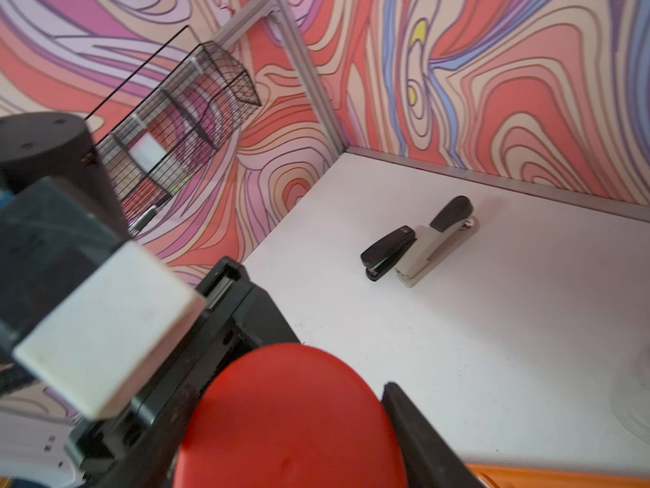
Input: distance gripper fingertips→the red lid at (289, 422) in centimeters? Roughly is fine.
Output: 2 cm
